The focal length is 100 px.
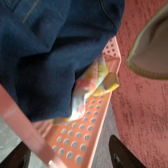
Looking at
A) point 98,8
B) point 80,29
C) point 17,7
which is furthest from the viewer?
point 98,8

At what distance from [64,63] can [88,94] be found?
2.36 inches

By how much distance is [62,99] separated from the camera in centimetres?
12.8

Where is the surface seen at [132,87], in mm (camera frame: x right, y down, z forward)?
(205, 16, 475)

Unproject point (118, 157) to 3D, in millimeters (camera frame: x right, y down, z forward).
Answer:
(26, 52, 82)

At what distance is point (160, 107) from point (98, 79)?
1.250ft

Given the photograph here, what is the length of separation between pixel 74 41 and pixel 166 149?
0.60 m

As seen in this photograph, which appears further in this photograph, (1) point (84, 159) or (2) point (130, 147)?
(2) point (130, 147)

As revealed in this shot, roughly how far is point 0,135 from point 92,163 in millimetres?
258

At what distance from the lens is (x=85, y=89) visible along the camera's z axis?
0.17m

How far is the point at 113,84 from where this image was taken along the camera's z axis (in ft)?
0.70

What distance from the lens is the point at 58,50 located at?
13.4 centimetres

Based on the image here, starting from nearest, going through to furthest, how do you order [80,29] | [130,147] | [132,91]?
[80,29] < [132,91] < [130,147]

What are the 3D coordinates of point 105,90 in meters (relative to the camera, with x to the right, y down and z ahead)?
(0.041, 0.012, 0.213)

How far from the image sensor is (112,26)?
0.22 m

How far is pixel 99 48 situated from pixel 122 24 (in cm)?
28.8

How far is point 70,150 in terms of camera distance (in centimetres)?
13.3

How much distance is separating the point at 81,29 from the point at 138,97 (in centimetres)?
40.8

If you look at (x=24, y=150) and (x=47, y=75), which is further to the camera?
(x=47, y=75)

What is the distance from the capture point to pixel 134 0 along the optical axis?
37.7 cm

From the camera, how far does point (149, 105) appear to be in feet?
1.53

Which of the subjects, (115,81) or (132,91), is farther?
(132,91)

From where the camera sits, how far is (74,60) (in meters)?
0.16
